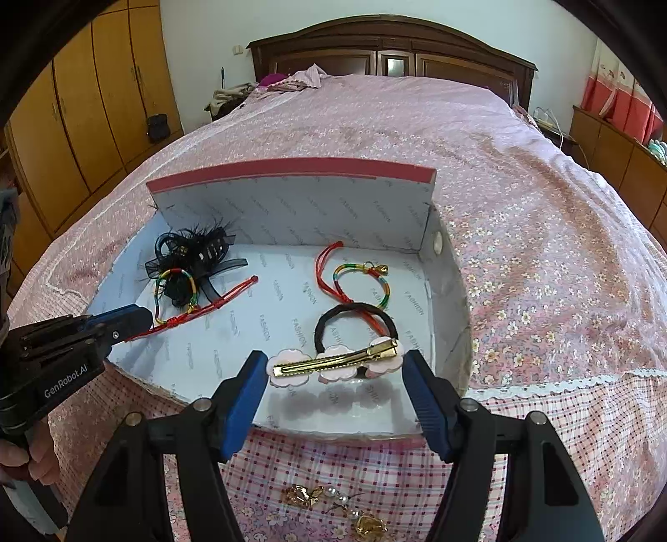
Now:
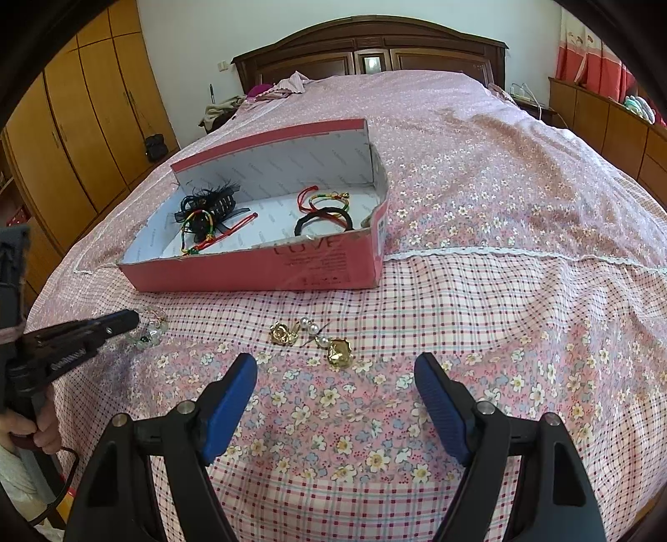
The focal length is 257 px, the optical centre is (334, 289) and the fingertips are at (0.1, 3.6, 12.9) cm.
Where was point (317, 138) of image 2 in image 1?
[357, 181]
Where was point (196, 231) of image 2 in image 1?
[174, 295]
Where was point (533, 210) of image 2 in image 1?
[594, 322]
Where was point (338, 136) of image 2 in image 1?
[389, 185]
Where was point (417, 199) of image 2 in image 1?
[475, 289]
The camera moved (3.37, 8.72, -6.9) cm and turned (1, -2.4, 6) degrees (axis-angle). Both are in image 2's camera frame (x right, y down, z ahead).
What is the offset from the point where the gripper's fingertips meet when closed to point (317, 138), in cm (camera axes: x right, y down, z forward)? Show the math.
Match in image 1: (357, 181)
Lens distortion: too large to triangulate
Depth by eye ~ 24.2 cm
Right of the camera ~ -1.8 cm
Down from the camera ~ -16.3 cm
From the fingertips = (right, down, depth) - fingertips = (-1.8, -16.3, 24.2) - (0.1, 3.6, 12.9) = (-1.9, -19.9, 11.3) cm
Between the fingers? no
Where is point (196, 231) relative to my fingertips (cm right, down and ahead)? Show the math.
Match in image 1: (174, 295)
Lens distortion: too large to triangulate
Depth by eye ~ 25.8 cm
Right of the camera ~ -15.7 cm
Down from the camera ~ -6.7 cm
From the fingertips = (right, down, depth) - fingertips = (-15.7, -6.7, 25.8) - (0.1, 3.6, 12.9) = (-15.8, -10.3, 12.9) cm
Between the fingers? no
